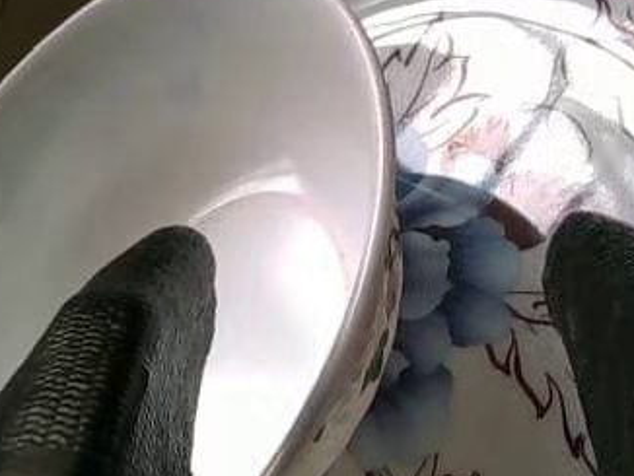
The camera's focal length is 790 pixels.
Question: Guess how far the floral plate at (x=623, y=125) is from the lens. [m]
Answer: About 0.150 m

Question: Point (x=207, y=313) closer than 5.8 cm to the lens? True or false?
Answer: False

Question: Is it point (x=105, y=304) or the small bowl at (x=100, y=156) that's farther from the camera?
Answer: The small bowl at (x=100, y=156)

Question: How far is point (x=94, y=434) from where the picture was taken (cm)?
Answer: About 6.3 cm

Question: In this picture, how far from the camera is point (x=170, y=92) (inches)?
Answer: About 7.0 in

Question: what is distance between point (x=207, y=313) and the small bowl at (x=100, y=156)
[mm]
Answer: About 97 mm

